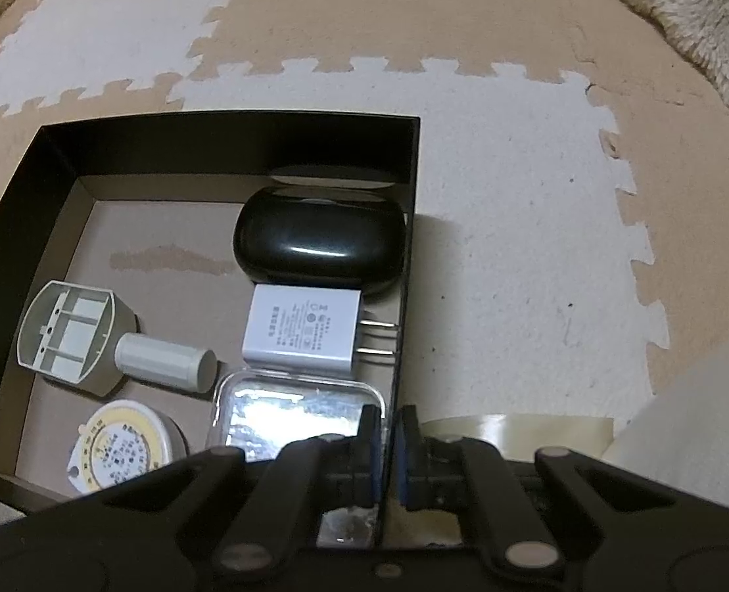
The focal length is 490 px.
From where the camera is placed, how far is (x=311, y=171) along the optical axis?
22.2cm

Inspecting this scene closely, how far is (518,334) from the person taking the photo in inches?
8.60

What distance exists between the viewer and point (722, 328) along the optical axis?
21.2 cm

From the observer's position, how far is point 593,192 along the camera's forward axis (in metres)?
0.250

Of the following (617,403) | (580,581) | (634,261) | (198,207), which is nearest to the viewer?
(580,581)

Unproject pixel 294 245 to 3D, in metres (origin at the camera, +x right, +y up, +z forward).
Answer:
(-0.030, 0.022, 0.210)

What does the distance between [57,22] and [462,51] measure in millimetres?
420

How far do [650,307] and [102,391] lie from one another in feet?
0.896

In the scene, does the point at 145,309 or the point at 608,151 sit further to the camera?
the point at 608,151

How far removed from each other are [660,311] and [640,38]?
25.0 centimetres

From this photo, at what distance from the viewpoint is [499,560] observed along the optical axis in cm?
5.3

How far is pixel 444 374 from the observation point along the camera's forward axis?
0.213 metres

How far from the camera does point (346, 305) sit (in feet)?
0.656

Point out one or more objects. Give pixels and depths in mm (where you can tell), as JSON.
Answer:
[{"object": "white charger plug", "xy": [307, 329], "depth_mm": 197}, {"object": "tape roll", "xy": [520, 428], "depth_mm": 195}, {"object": "yellow round tin", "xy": [123, 454], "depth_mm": 183}, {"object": "clear plastic case", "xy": [297, 418]}, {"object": "black oval case", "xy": [320, 240], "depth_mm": 210}]

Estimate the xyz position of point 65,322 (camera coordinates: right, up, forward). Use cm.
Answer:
(-15.3, -1.3, 21.6)

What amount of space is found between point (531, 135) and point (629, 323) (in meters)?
0.126

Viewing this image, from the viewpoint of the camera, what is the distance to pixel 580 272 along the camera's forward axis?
230 mm
